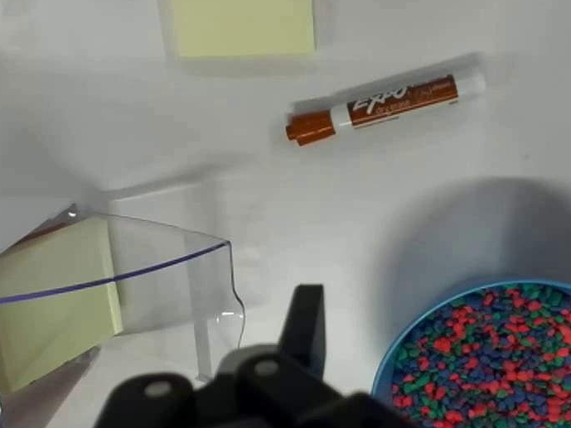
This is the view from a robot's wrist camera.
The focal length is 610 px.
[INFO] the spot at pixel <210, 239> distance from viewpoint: 40.5 cm
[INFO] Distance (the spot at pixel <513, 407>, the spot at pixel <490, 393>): 1.9 cm
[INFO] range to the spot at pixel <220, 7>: 34.6 cm
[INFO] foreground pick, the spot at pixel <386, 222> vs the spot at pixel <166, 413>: the spot at pixel <166, 413>
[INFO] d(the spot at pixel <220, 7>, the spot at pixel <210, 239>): 14.4 cm
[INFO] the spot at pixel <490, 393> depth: 38.4 cm
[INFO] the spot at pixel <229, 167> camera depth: 38.6 cm
